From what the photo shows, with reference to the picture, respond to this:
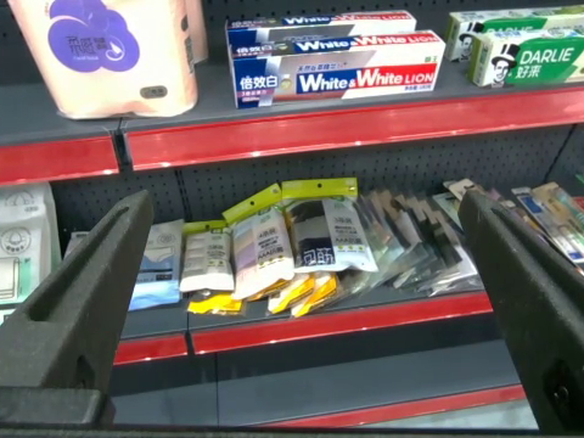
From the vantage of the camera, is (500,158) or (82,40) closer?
(82,40)

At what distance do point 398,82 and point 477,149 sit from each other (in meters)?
0.528

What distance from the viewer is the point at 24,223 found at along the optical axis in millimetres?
702

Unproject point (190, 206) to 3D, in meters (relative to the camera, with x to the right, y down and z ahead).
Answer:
(-0.214, -0.027, 0.831)

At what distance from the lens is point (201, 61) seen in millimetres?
517

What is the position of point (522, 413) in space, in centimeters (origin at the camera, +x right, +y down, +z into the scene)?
(55.7, 47.1, 99.7)

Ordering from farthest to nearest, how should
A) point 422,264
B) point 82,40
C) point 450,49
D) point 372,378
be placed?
point 372,378
point 422,264
point 450,49
point 82,40

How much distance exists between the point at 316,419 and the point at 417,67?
783mm

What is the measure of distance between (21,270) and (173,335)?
0.297 m

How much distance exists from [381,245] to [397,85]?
0.367 metres

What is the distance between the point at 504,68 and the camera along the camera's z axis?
44.4cm

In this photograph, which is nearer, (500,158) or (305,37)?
(305,37)

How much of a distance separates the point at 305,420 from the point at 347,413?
3.82 inches

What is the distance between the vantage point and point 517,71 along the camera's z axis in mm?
449

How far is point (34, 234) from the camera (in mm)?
695

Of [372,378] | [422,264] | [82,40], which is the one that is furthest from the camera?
[372,378]

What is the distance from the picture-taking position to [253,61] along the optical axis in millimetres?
400

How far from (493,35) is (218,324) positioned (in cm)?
57.5

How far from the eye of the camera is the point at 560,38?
1.435 ft

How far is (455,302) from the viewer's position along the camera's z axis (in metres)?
0.708

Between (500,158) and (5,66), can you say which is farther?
(500,158)

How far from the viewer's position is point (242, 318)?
0.705 m

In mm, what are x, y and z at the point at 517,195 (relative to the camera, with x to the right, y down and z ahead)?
(509, -54, 931)
